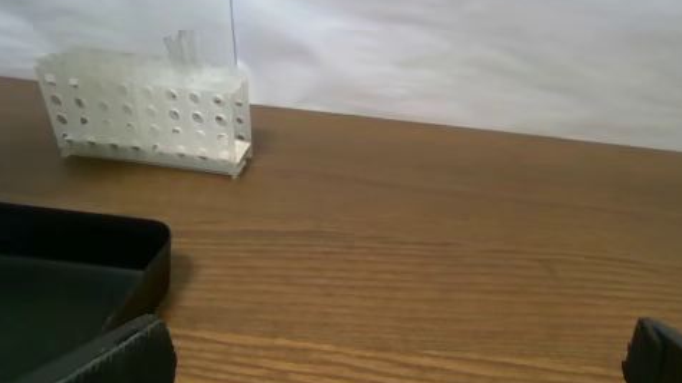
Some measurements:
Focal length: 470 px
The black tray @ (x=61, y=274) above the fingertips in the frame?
Yes.
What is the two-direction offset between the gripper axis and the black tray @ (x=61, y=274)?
It's 0.244 meters left and 0.130 meters down.
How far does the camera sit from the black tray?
Its depth is about 0.333 meters.
